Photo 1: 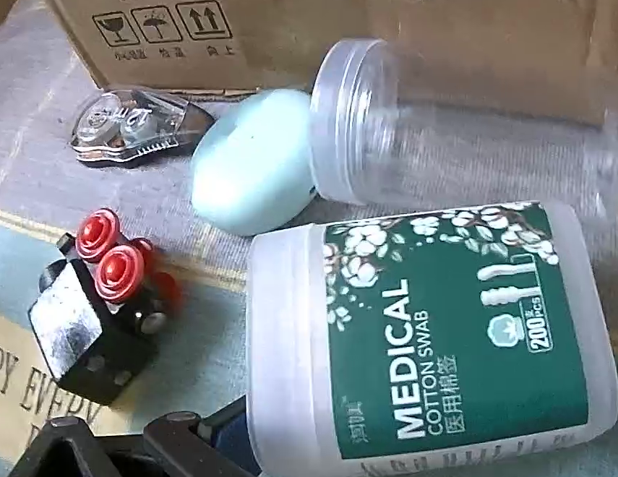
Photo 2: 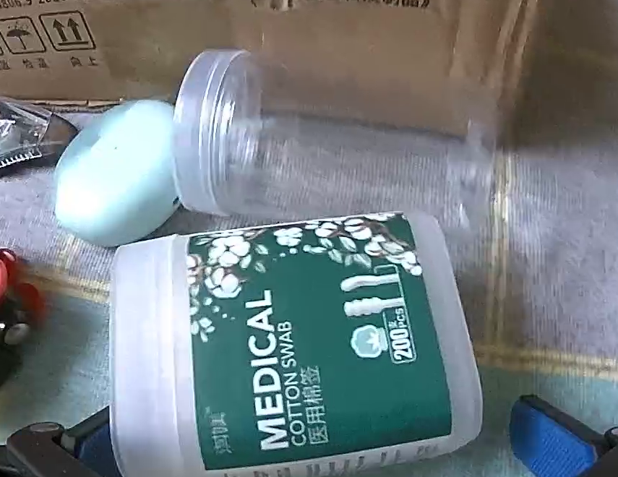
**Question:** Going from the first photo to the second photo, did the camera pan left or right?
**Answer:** right

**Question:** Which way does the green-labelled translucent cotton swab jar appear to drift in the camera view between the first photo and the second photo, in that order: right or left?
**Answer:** left

